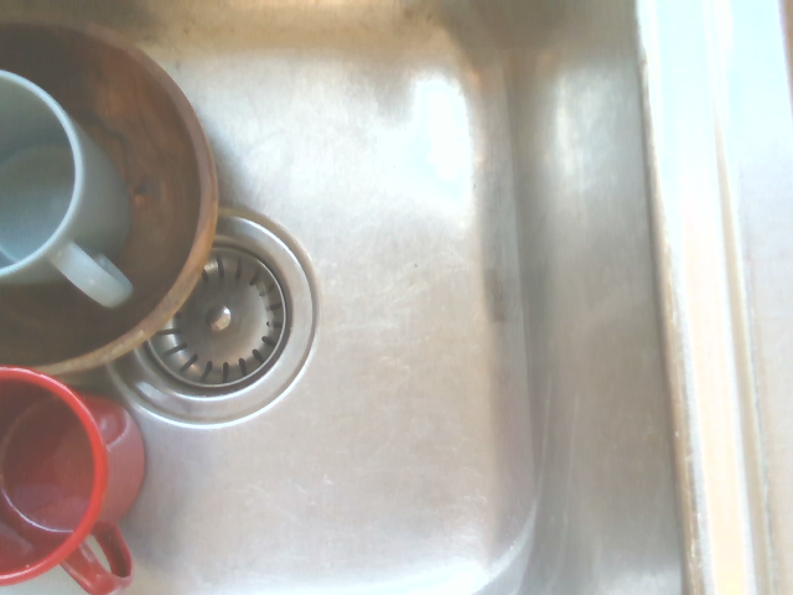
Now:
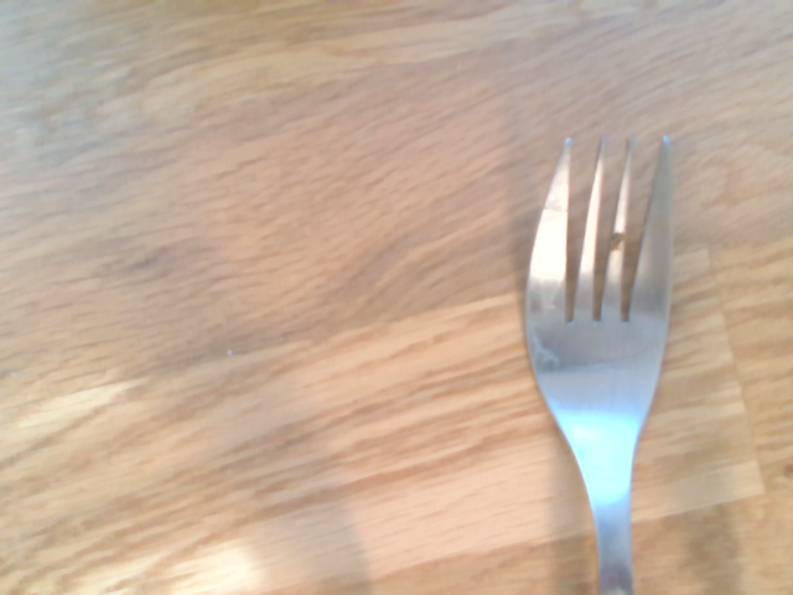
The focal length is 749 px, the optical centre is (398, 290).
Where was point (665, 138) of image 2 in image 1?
out of view
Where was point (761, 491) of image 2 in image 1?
out of view
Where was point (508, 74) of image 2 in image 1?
out of view
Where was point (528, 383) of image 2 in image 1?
out of view
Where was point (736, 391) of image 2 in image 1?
out of view
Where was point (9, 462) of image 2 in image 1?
out of view
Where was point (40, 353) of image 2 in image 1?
out of view
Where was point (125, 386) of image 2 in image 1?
out of view
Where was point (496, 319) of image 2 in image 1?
out of view
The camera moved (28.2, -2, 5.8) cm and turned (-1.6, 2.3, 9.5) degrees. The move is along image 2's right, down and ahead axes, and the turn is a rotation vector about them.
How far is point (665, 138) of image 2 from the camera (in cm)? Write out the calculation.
In image 1: out of view, so can't triangulate
Depth by eye ≈ 15.4 cm
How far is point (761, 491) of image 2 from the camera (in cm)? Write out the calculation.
In image 1: out of view, so can't triangulate
Depth by eye ≈ 15.2 cm
